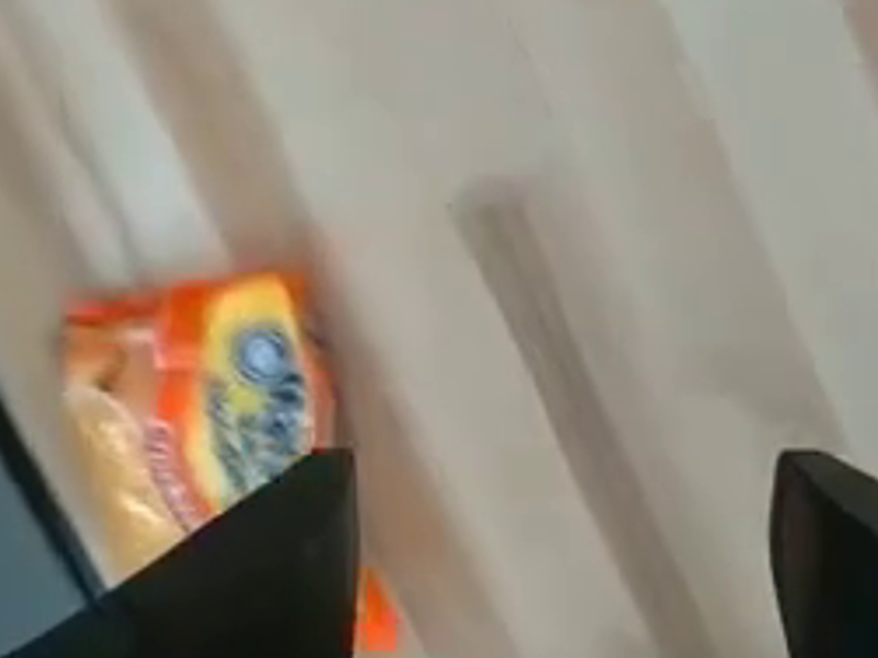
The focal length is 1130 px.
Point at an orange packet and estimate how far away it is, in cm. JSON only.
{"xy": [197, 386], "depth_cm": 38.3}
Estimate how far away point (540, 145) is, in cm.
34.1
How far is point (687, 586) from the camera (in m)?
0.374
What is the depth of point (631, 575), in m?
0.382
